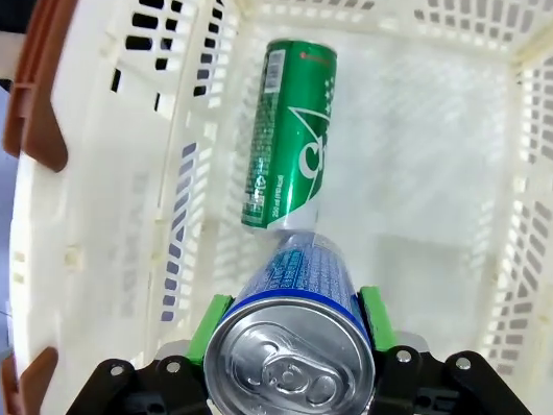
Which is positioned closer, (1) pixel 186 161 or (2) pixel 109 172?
(2) pixel 109 172

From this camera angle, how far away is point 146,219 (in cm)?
19.2

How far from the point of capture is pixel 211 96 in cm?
26.0

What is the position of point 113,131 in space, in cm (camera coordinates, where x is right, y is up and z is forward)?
(-6.9, 3.2, 14.7)

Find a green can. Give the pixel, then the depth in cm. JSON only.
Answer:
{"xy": [289, 139], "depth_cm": 23.3}

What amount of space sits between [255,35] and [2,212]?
1.546 metres

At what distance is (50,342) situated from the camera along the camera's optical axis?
0.390 feet

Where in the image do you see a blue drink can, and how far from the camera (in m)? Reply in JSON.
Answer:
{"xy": [289, 352], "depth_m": 0.108}

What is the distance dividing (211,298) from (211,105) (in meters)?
0.150

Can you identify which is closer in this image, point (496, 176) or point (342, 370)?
point (342, 370)

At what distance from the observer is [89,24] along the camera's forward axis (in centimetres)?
11.2

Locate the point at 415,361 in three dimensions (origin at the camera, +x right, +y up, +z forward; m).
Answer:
(0.040, -0.044, 0.097)

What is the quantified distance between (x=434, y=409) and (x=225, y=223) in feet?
0.733

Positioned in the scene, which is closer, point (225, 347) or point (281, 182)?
point (225, 347)

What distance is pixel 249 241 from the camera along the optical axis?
292 millimetres

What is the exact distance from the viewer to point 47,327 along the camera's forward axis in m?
0.117

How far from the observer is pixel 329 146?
0.281 meters

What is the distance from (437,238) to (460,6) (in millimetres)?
171

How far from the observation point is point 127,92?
0.497 ft
